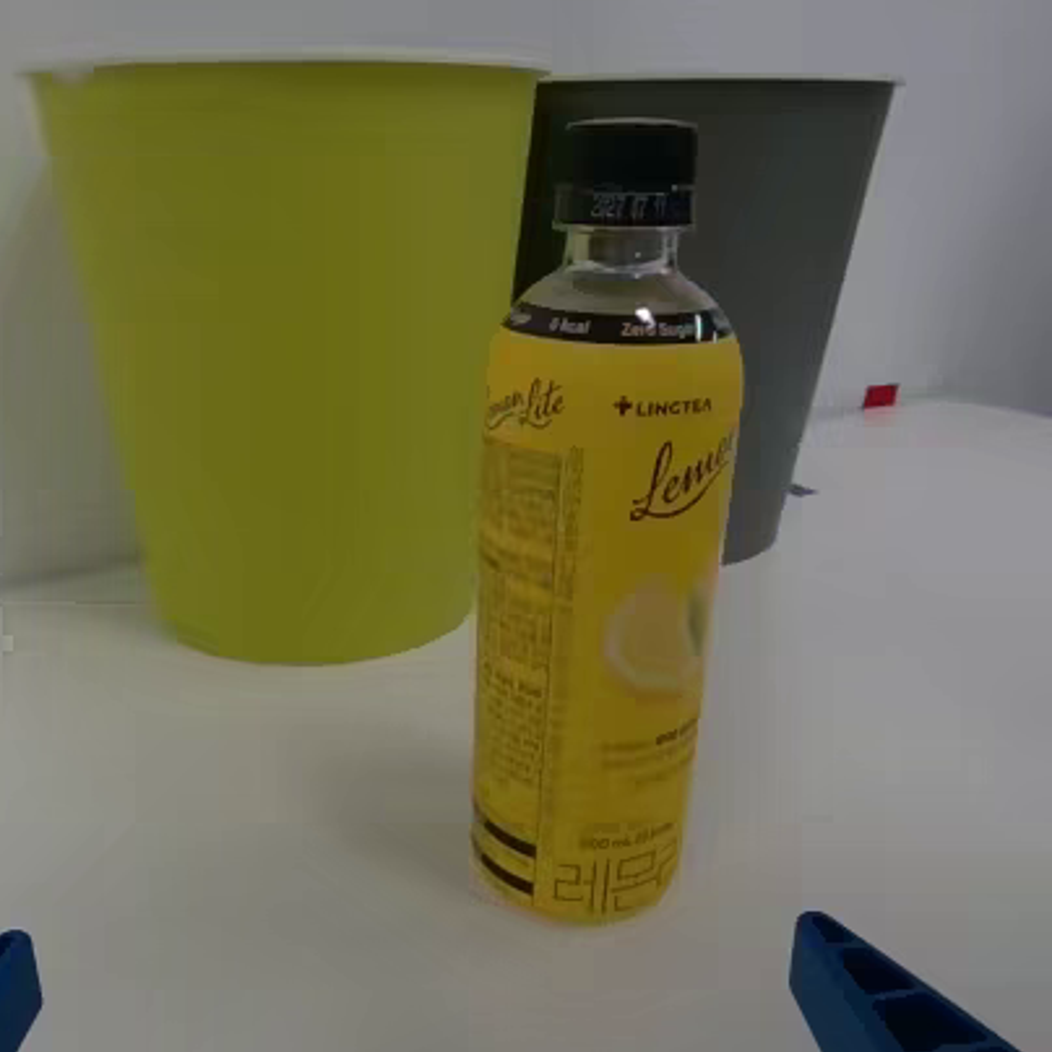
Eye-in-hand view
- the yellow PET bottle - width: 6 cm
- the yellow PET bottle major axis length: 20 cm
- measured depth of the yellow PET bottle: 25 cm
